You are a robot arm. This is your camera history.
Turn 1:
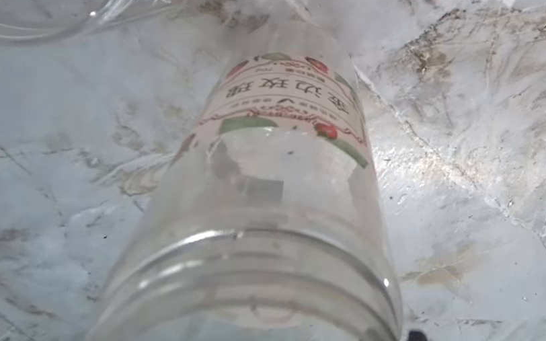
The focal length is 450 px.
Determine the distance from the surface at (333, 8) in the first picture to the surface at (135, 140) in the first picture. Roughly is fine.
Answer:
~0.13 m
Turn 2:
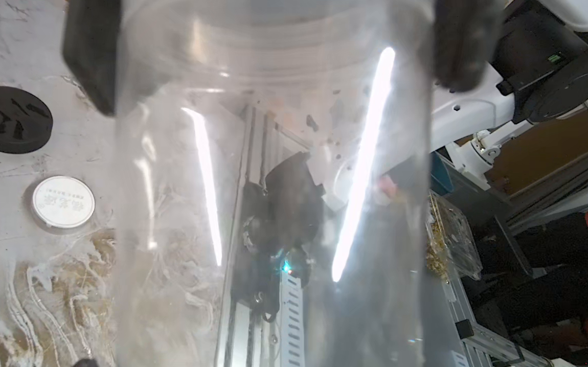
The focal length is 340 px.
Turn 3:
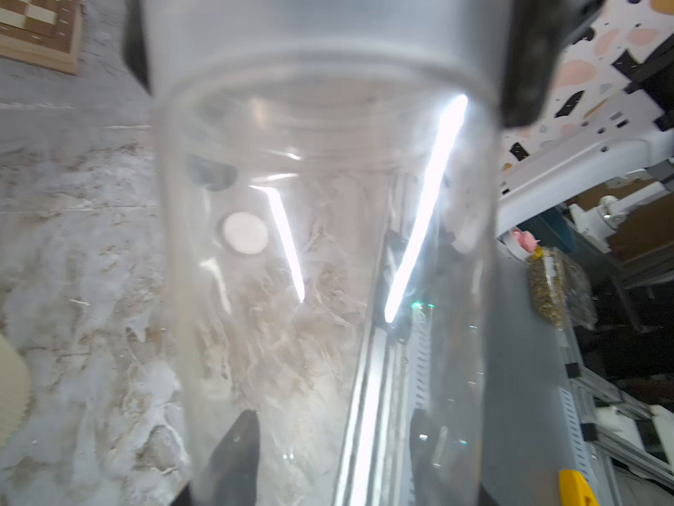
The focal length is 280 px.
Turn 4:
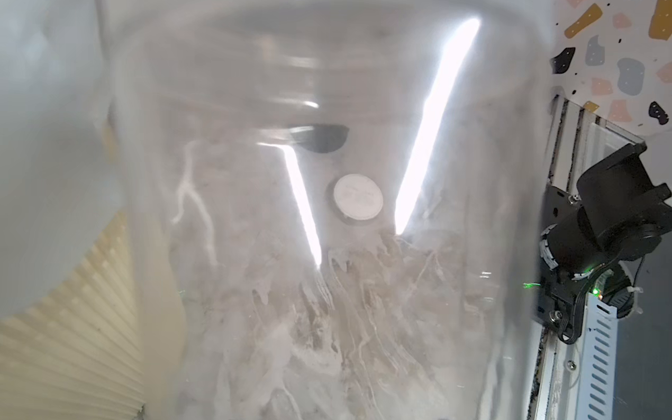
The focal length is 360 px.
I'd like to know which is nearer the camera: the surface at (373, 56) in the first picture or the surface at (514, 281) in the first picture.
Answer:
the surface at (373, 56) in the first picture
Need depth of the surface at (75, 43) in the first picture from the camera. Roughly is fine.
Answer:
~0.27 m
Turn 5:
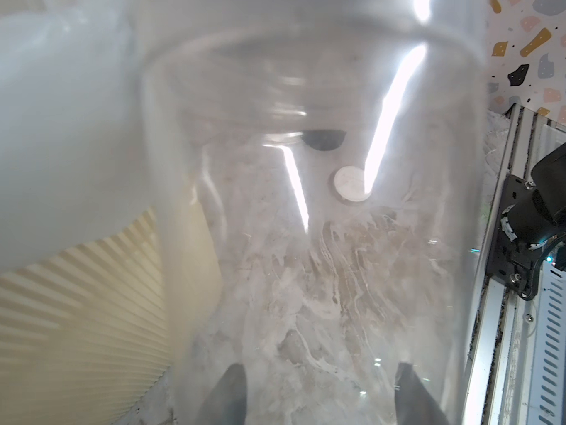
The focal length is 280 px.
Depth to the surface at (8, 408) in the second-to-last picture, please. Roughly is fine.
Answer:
~0.14 m
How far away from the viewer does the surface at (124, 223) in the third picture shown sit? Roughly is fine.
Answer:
~0.33 m
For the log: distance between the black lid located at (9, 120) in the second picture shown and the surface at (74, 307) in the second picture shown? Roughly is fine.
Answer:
~0.22 m
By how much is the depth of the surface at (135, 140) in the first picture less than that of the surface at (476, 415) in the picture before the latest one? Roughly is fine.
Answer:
0.05 m
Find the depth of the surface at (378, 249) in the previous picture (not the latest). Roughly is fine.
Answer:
~0.36 m
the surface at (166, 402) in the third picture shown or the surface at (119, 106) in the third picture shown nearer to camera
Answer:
the surface at (166, 402) in the third picture shown
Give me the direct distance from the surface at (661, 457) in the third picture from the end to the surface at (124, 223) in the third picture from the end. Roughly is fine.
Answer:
~1.12 m
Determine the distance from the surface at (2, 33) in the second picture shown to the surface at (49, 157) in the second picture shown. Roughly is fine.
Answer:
~0.21 m
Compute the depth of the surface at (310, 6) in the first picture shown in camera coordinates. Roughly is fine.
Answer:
~0.24 m
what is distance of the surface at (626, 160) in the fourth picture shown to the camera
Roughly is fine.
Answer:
~0.35 m
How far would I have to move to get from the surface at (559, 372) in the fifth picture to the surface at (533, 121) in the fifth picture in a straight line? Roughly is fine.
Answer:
~0.46 m
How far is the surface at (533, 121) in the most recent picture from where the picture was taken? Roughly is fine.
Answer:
~0.52 m
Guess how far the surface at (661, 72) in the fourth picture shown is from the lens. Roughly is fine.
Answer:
~0.54 m
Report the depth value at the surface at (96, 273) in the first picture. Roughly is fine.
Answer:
~0.34 m
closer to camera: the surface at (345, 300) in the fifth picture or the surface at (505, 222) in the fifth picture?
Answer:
the surface at (345, 300) in the fifth picture
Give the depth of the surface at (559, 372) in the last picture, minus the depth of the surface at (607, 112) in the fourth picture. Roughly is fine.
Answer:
-0.31 m
